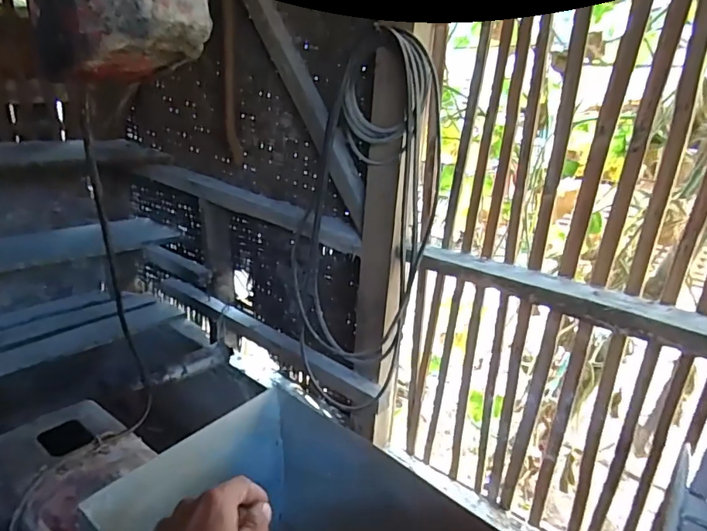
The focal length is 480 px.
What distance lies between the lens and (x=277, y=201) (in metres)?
1.33

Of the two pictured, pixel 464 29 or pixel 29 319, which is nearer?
pixel 464 29

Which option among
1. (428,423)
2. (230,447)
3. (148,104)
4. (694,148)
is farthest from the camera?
(148,104)

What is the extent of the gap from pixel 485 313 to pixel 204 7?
2.731 ft

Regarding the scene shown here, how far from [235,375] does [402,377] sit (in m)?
0.62

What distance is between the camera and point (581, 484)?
3.466ft

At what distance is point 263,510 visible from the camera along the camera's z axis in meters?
0.39

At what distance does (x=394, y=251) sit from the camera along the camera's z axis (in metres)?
1.07

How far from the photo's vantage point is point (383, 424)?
132.4cm

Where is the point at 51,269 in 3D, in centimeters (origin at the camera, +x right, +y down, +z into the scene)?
(-111.7, 1.6, 179.2)

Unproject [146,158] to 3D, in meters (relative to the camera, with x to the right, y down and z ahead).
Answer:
(-0.681, -0.353, 1.594)

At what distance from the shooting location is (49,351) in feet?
5.08

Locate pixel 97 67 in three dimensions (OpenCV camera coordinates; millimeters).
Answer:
(-314, -243, 595)

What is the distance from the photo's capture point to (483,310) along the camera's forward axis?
110.4cm

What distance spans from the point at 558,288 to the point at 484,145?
31.6cm

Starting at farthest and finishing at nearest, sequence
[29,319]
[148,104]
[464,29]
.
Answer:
[29,319]
[148,104]
[464,29]

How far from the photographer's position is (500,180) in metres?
0.98

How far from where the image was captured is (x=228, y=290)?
5.292ft

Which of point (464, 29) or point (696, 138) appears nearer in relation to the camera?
point (696, 138)

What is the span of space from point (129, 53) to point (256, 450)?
1.557 feet

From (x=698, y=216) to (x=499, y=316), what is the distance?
42.2cm

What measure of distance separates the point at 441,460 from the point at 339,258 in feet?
1.95
